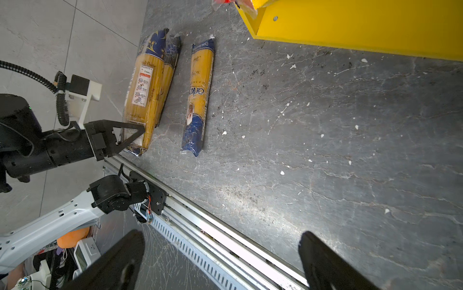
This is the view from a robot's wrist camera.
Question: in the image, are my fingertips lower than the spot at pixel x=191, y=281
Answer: No

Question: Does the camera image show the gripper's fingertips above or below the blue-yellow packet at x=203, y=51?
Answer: Below

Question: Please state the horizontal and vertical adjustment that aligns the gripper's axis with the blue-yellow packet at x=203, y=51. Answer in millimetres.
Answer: Left: 43 millimetres, then up: 100 millimetres

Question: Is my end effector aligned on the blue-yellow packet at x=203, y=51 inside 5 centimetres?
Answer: No

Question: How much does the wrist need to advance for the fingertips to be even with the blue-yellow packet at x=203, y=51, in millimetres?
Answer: 413 millimetres

